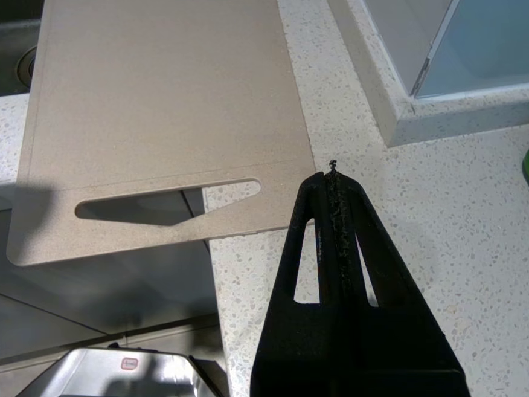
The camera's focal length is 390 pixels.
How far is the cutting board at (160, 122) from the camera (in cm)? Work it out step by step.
Physical span: about 25.5 cm
Endpoints: (26, 122), (304, 122)
Apparent span = 304 - 26 = 278 px
Distance from the camera = focal length * physical span / apparent span = 390 * 25.5 / 278 = 35.8 cm
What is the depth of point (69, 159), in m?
0.338
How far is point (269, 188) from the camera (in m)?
0.333
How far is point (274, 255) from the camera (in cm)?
30.9
